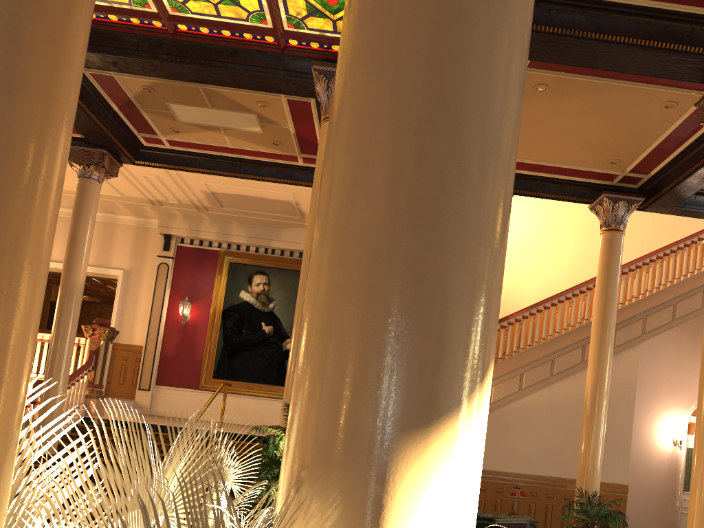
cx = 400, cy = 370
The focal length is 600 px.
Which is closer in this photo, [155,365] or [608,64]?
[608,64]

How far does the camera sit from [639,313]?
11.4 m

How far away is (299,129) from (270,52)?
2.00 meters

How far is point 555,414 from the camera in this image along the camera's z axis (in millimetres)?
11225

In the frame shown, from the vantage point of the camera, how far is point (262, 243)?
47.1ft

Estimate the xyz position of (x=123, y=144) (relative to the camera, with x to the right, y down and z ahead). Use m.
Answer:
(-4.51, -3.66, 9.66)

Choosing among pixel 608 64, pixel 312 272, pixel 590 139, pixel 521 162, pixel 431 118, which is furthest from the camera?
pixel 521 162

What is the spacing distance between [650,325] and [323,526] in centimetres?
1164

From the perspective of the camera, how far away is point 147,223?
1486 cm

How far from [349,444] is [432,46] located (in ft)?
2.07

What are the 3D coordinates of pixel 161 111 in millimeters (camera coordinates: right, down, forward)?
(-3540, -3814, 8786)

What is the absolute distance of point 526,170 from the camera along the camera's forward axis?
9.44 m

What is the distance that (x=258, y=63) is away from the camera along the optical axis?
22.8 ft

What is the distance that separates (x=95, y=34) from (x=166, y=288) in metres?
8.09

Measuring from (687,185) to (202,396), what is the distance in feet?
36.3

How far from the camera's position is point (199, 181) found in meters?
11.8

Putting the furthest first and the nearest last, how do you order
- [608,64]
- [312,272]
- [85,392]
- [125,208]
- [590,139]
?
[125,208]
[85,392]
[590,139]
[608,64]
[312,272]

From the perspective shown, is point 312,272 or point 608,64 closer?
point 312,272

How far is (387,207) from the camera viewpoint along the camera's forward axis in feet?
3.02

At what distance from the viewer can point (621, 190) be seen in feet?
31.7

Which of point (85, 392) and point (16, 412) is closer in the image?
point (16, 412)

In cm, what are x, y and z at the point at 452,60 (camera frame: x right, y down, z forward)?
(8, -49, 94)

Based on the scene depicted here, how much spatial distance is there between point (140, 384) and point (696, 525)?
40.8 ft
